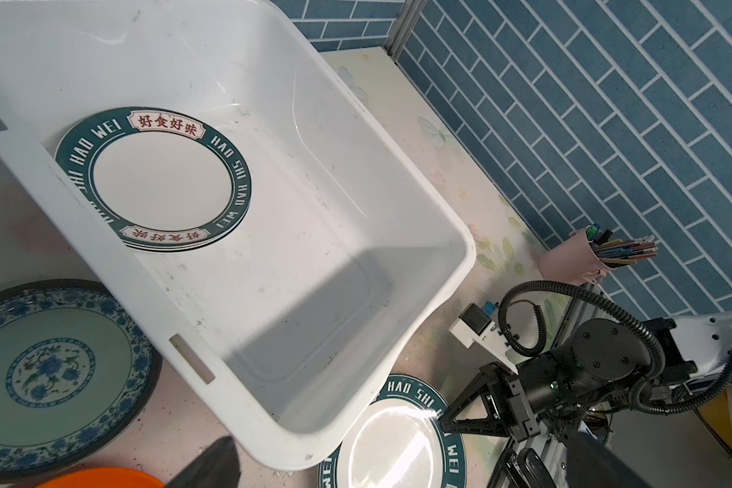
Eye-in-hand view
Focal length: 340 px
- Is the teal patterned plate @ column 32, row 372 more or less of a hazard to an arm working on the right side of the view than to one on the left?
A: more
B: less
- B
- Is a rightward sweep from the image centre the one that risks meeting the teal patterned plate @ column 32, row 372?
A: no
B: yes
- A
